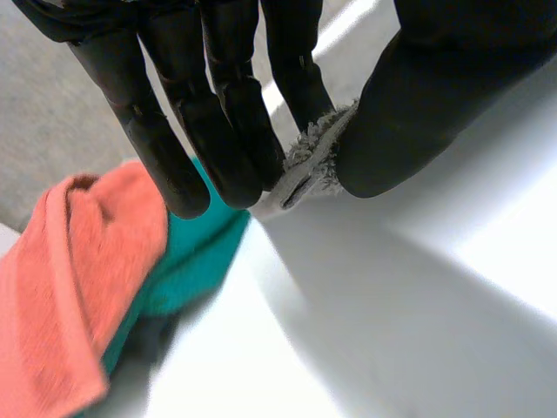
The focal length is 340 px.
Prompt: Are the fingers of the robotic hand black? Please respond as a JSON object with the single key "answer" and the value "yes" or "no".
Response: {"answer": "yes"}

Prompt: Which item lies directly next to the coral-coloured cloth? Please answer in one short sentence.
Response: A teal cloth lies next to the coral-coloured cloth.

Prompt: From this vantage point, how far off is the teal cloth at pixel [192, 252], in cm? A rough figure will do.
Response: 28

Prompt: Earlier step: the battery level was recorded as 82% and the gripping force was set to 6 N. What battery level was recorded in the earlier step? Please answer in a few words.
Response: 82%

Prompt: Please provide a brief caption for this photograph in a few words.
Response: Black robotic hand gripping a grey cloth

